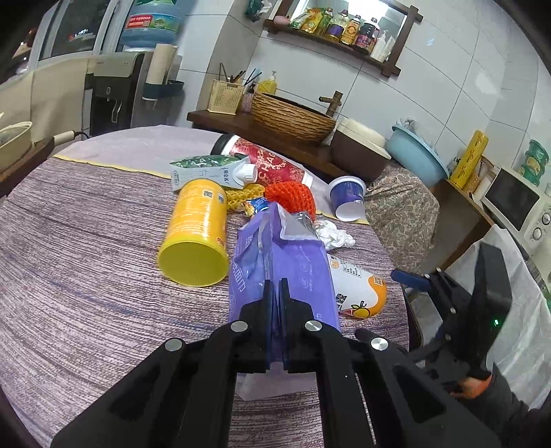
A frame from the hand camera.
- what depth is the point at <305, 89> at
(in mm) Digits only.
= 949
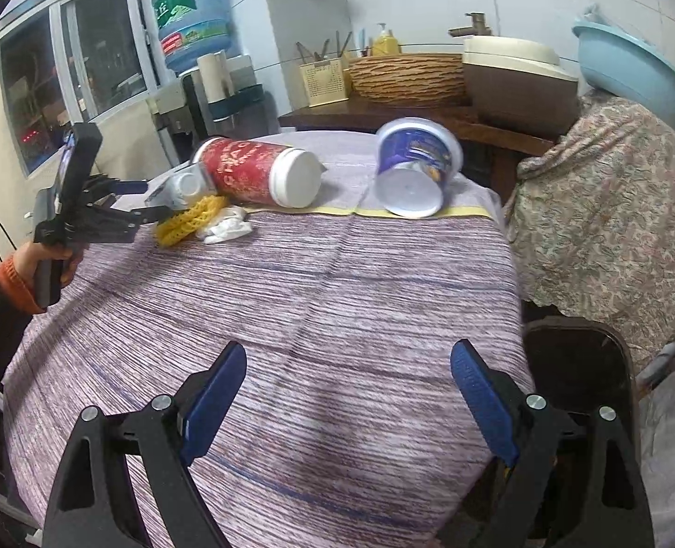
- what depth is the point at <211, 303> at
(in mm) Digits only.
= 226
